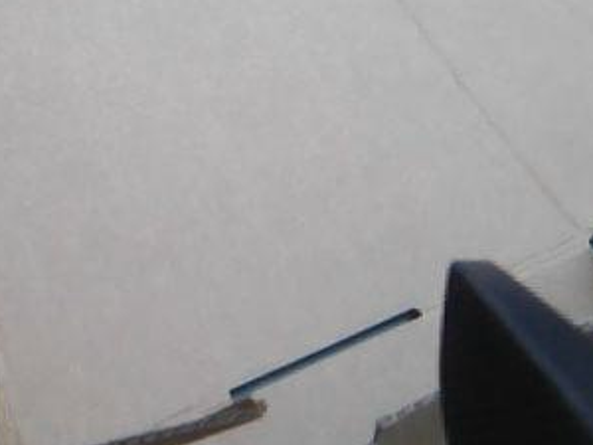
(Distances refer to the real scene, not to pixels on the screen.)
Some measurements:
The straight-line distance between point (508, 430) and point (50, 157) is 219 mm.
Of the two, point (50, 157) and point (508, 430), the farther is point (50, 157).
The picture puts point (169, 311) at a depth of 279 mm.
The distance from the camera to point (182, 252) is 288 mm.
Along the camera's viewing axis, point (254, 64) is 326 mm out.
